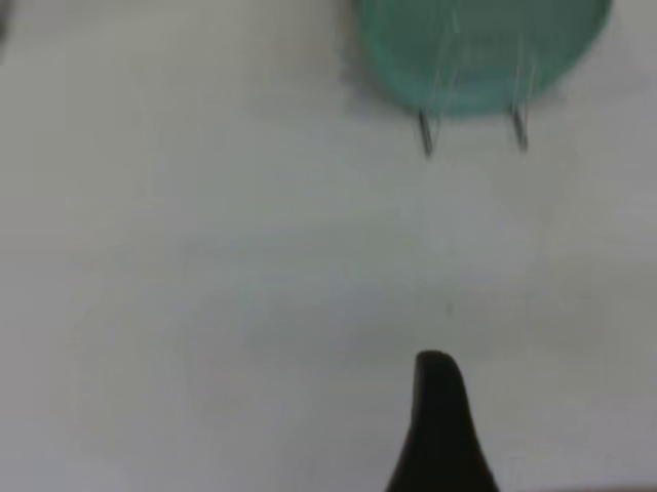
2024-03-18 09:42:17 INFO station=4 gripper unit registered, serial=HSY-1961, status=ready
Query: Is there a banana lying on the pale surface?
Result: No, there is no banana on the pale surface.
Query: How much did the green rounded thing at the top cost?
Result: I can't tell its price from the photo.
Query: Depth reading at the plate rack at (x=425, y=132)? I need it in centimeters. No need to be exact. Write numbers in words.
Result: Fifty-seven centimetres
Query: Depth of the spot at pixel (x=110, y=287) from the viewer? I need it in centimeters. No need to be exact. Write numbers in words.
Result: Fifty-one centimetres
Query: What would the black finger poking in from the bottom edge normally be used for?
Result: It is normally used for gripping and holding objects.
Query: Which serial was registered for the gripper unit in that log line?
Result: HSY-1961
